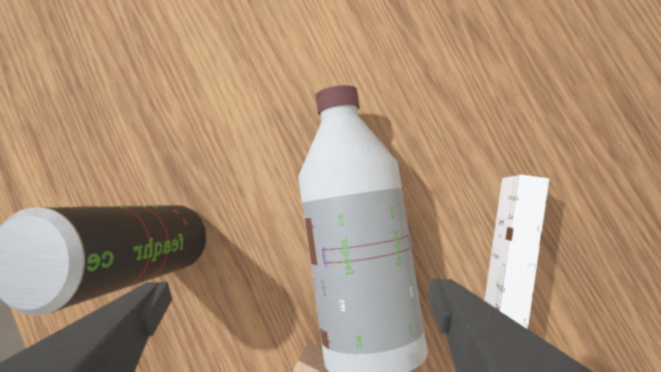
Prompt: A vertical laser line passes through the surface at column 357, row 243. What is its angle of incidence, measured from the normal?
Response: ~4°

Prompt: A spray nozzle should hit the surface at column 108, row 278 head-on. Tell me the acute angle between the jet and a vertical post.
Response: ~90°

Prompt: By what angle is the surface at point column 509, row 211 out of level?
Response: ~90°

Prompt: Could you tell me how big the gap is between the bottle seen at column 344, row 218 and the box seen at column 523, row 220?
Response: ~4 centimetres

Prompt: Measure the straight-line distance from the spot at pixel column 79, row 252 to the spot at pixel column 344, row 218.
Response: ~14 centimetres

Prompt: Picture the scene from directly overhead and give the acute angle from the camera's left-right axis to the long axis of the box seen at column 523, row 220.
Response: ~81°

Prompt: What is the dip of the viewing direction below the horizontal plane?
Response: ~81°

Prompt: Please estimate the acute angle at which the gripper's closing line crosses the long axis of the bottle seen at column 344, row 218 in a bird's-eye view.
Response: ~82°

